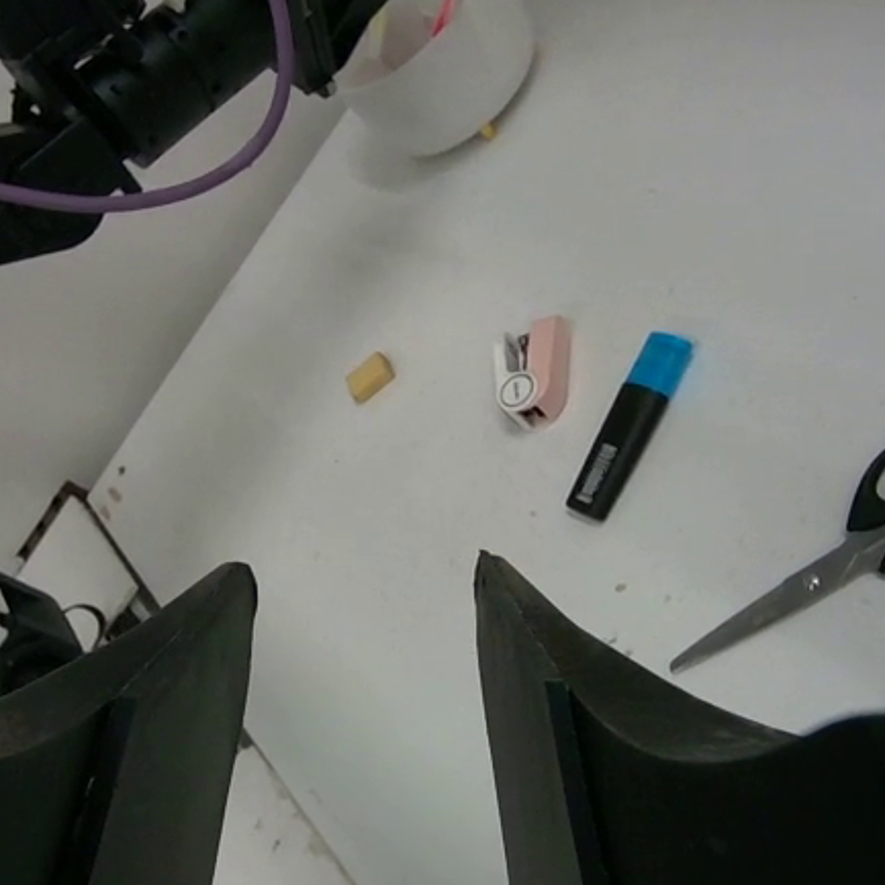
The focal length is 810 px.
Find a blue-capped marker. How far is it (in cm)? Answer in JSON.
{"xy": [640, 405], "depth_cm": 41.4}
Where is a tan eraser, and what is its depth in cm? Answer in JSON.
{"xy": [373, 375], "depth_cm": 56.7}
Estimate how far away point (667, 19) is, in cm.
54.6
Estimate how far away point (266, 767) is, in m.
0.492
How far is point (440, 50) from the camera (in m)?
0.547
